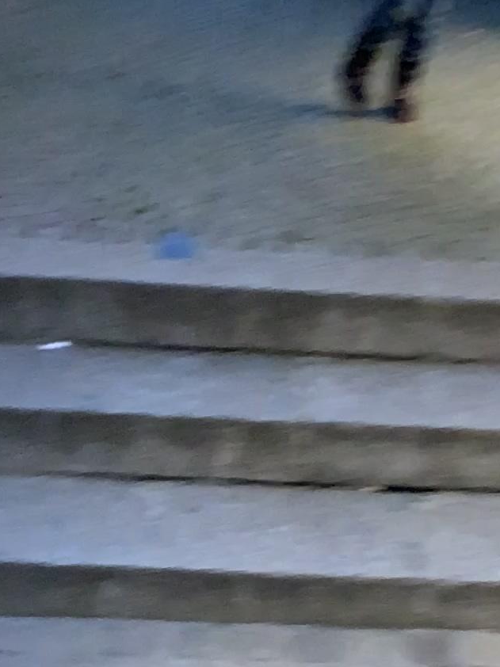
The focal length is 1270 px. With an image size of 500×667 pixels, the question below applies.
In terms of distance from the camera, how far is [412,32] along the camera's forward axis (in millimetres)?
3912

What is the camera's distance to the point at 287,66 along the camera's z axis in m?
4.42

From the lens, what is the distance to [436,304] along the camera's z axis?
2.57 metres

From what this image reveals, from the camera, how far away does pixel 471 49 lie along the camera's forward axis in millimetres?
4757

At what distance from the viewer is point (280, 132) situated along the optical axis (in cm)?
364

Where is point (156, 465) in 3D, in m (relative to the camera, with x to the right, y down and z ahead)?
(-0.17, 0.24, 2.32)

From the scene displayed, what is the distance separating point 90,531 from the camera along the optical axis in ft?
7.07

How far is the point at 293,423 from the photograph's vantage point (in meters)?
2.34

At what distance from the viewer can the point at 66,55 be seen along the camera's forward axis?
171 inches

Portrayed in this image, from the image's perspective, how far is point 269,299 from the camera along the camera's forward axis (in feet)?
8.42
